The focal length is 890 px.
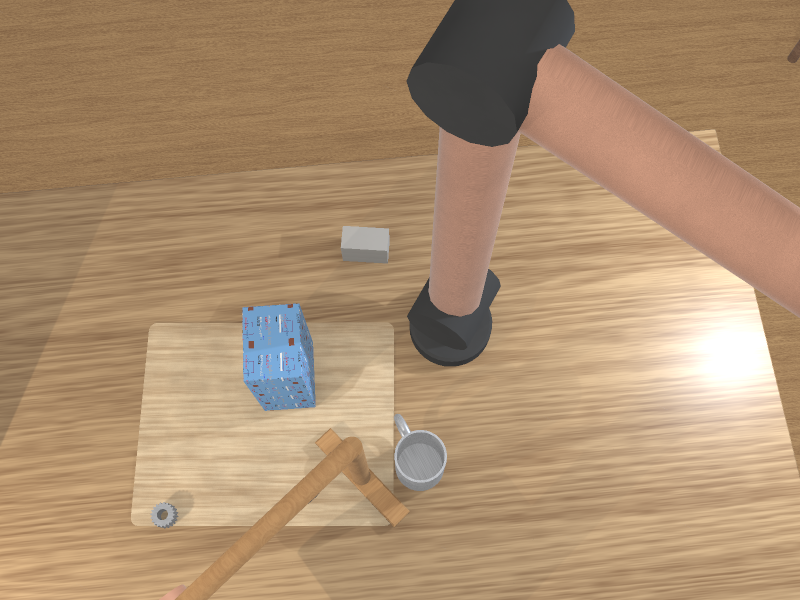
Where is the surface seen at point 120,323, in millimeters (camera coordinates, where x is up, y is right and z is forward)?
(-35, -414, 1311)

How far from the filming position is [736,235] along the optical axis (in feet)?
2.169

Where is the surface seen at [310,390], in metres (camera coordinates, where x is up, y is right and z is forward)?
(-0.123, -0.121, 1.201)

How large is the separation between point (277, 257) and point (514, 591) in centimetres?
58.8

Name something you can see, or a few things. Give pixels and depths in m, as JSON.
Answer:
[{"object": "block", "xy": [365, 244], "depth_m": 1.295}, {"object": "mug", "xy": [418, 457], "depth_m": 1.239}]

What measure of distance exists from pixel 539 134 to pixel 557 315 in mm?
682

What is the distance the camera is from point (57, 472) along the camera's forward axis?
1.240m

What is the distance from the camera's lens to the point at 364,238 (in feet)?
4.259

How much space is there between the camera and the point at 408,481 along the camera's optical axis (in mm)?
1165

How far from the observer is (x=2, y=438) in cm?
125.6

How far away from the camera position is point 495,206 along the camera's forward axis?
0.844 m

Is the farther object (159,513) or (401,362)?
(401,362)

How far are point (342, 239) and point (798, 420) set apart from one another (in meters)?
1.402

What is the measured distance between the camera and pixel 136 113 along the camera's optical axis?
2.439m

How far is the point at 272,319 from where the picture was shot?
44.21 inches

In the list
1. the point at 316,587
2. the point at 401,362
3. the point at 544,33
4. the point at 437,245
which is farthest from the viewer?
the point at 401,362

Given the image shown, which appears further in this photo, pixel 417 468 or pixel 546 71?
pixel 417 468

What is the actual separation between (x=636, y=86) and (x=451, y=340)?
1.548 metres
